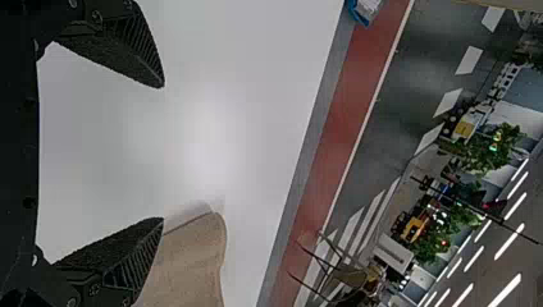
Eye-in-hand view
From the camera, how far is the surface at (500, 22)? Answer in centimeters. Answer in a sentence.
The surface at (500, 22) is at a depth of 639.0 cm.

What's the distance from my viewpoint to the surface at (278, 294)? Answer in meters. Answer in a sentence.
The z-distance from the camera to the surface at (278, 294) is 3.761 m.

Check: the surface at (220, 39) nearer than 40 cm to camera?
Yep

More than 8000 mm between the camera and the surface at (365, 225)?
Nope

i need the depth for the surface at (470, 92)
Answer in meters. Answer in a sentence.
In this image, the depth of the surface at (470, 92) is roughly 7.953 m.

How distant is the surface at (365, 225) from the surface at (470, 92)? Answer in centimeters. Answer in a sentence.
In the real scene, the surface at (470, 92) and the surface at (365, 225) are separated by 546.3 cm, point to point.

